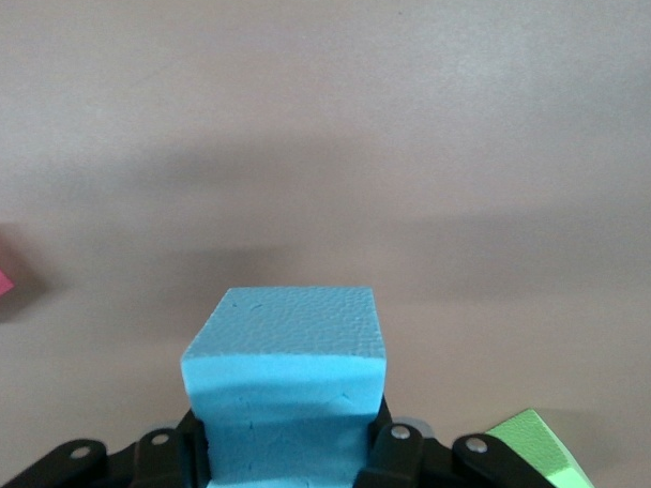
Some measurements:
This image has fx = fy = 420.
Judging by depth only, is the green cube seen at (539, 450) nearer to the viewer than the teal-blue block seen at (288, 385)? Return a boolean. False
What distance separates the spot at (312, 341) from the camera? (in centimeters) Somewhere near 12.0 cm.
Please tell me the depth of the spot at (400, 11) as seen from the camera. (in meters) The camera is 0.254 m from the spot at (400, 11).
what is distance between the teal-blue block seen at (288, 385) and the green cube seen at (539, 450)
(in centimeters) It comes to 27.9 cm.
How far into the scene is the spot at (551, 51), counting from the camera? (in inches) 10.2 in.
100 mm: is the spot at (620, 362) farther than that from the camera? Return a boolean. True
